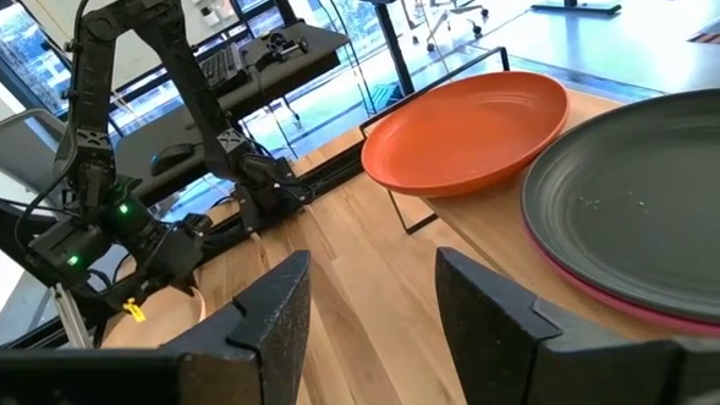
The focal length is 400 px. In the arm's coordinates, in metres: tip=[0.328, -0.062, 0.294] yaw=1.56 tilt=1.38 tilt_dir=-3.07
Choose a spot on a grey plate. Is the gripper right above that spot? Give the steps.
Grey plate: pixel (635, 185)
Where the gripper would land: below the picture
Gap right in the picture ≈ 0.155 m
Gap up in the picture ≈ 0.156 m
Picture right, in the arm's axes = (cos(yaw), sin(yaw)) = (cos(1.56), sin(1.56)) = (0.011, 1.000)
Picture up, in the arm's axes = (-sin(yaw), cos(yaw)) = (-1.000, 0.011)
Move = gap right × picture right + gap up × picture up = 0.155 × (0.011, 1.000) + 0.156 × (-1.000, 0.011) = (-0.154, 0.157) m
New position = tip + move = (0.328, -0.062) + (-0.154, 0.157) = (0.174, 0.095) m
Distance to move = √((-0.154)² + 0.157²) = 0.220 m
Lined up (within 0.02 m)? 0.220 ≥ 0.02, so no
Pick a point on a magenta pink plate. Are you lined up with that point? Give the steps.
Magenta pink plate: pixel (620, 306)
Where the gripper would land: below the picture
Gap right in the picture ≈ 0.095 m
Gap up in the picture ≈ 0.067 m
Picture right, in the arm's axes = (cos(yaw), sin(yaw)) = (cos(1.56), sin(1.56)) = (0.011, 1.000)
Picture up, in the arm's axes = (-sin(yaw), cos(yaw)) = (-1.000, 0.011)
Move = gap right × picture right + gap up × picture up = 0.095 × (0.011, 1.000) + 0.067 × (-1.000, 0.011) = (-0.066, 0.096) m
New position = tip + move = (0.328, -0.062) + (-0.066, 0.096) = (0.262, 0.034) m
Distance to move = √((-0.066)² + 0.096²) = 0.116 m
Lined up (within 0.02 m)? 0.116 ≥ 0.02, so no
